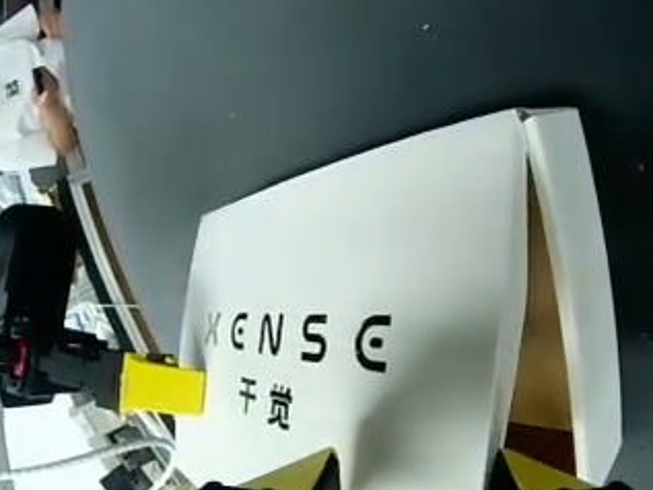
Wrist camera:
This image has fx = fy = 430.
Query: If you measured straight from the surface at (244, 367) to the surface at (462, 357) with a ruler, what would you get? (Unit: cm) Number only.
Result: 12.0
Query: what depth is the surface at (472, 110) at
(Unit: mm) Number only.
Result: 145
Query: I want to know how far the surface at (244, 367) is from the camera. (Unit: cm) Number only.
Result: 19.2
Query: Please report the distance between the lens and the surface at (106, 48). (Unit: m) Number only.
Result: 0.407
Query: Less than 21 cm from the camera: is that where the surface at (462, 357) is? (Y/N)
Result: Y.
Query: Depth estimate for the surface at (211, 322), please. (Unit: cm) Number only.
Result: 24.2
